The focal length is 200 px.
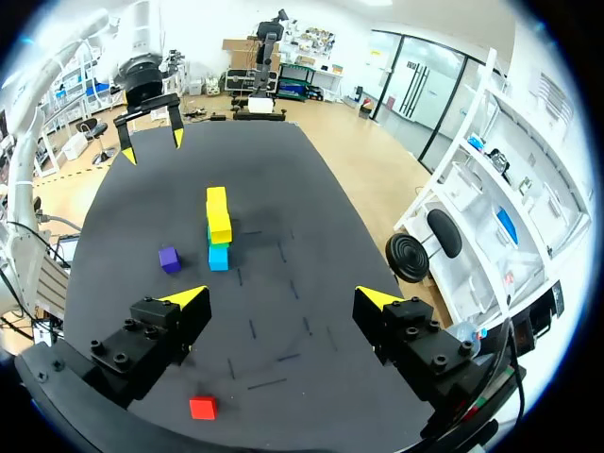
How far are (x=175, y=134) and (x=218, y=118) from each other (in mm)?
2425

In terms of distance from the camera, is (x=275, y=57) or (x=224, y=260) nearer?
(x=224, y=260)

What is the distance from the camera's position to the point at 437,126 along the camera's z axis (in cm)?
239.4

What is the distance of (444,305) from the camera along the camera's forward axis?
1.11 meters

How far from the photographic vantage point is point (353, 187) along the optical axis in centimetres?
185.8

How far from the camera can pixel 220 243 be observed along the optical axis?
12.03 inches

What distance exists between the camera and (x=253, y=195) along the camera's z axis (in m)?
0.44

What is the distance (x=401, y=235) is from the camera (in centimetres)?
101.9

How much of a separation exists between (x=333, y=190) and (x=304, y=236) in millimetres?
183

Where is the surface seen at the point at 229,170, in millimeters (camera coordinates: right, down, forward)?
(-153, -128, 487)

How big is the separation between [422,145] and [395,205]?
2.04 metres

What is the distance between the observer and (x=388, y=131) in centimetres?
349.0

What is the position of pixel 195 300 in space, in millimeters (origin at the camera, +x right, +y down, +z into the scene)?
(-46, 39, 84)

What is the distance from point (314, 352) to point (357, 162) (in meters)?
2.27

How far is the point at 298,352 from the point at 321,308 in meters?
0.09

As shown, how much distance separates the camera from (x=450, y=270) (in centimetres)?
114.4

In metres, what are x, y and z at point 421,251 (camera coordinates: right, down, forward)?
(0.762, 0.182, 0.961)

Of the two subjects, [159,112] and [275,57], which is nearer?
[159,112]

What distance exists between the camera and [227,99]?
2917mm

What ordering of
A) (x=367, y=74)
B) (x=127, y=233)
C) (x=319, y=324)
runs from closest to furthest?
(x=319, y=324) → (x=127, y=233) → (x=367, y=74)

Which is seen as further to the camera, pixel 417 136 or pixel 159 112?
pixel 417 136

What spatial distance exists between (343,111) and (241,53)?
91.81 inches

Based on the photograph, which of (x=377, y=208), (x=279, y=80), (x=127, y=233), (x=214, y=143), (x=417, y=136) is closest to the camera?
(x=127, y=233)
